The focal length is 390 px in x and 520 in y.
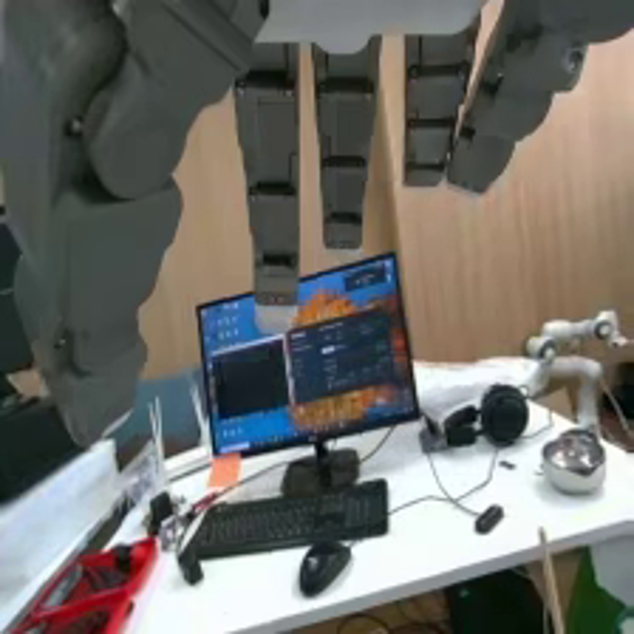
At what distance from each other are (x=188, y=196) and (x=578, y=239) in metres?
2.71

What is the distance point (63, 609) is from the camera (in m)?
0.72

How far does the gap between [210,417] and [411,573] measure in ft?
1.98

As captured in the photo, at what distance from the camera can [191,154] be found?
2.70 m

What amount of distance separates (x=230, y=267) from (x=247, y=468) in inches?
68.33

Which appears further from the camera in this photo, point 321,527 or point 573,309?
point 573,309

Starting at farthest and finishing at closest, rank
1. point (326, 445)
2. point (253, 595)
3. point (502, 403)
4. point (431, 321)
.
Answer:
1. point (431, 321)
2. point (326, 445)
3. point (502, 403)
4. point (253, 595)

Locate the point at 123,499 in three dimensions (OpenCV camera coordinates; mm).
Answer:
(-631, 442, 1225)

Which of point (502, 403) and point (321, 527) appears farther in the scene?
point (502, 403)

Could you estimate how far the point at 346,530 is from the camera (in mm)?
762

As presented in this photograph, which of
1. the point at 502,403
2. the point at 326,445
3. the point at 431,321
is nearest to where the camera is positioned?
the point at 502,403

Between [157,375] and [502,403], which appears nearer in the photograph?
[502,403]

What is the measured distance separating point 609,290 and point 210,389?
111.44 inches

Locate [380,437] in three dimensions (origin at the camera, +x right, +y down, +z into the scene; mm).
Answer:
(174, 269, 1138)

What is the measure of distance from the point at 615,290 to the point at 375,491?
8.774ft

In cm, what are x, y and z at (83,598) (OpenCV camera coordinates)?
(-47.5, 42.7, 76.8)

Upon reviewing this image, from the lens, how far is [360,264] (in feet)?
3.27

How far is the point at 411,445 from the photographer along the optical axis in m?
1.05

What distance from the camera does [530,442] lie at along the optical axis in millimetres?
917

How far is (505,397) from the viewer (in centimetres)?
93.2

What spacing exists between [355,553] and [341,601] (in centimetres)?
9.9

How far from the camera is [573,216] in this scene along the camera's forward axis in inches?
103.97

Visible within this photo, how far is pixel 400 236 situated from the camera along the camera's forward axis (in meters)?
2.61
